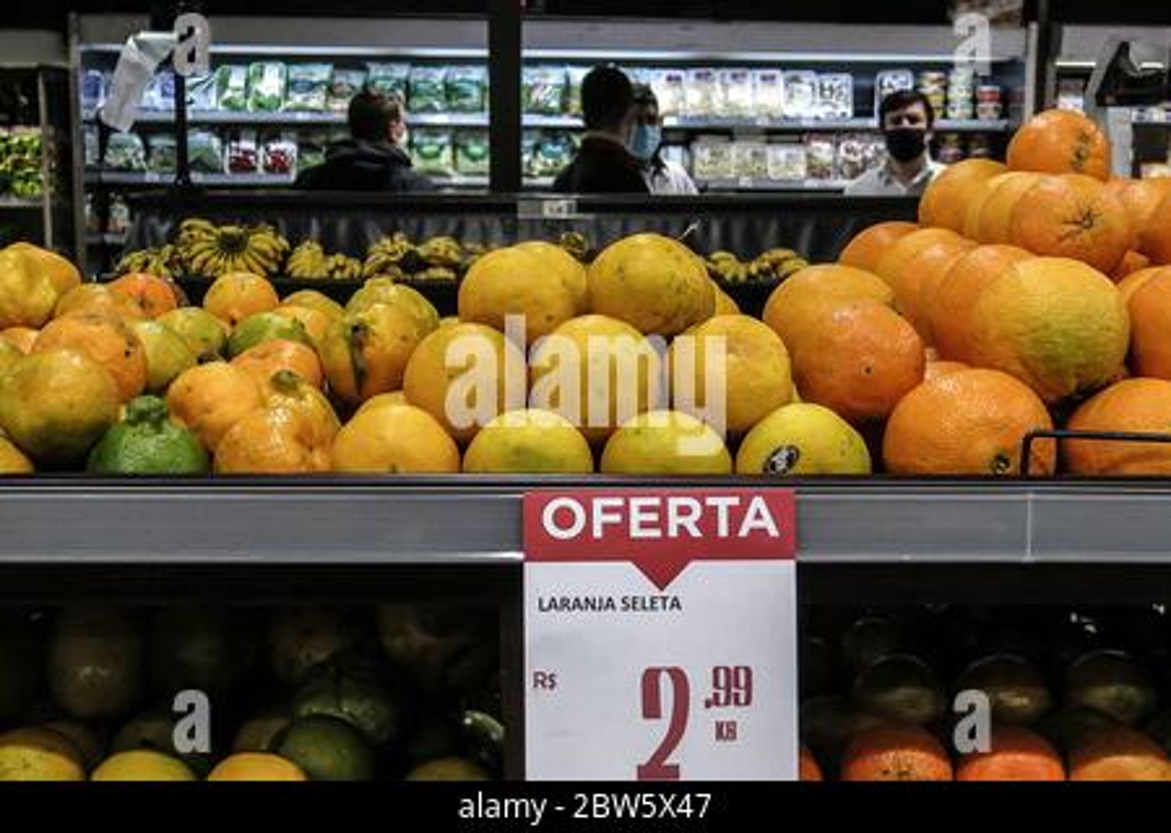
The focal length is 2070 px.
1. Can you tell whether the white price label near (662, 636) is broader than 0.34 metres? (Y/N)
N.
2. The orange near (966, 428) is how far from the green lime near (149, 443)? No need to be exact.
0.5 metres.
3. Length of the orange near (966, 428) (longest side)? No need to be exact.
0.1 metres.
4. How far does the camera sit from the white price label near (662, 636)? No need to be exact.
1.2 metres.
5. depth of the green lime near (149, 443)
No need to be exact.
1.2 metres.
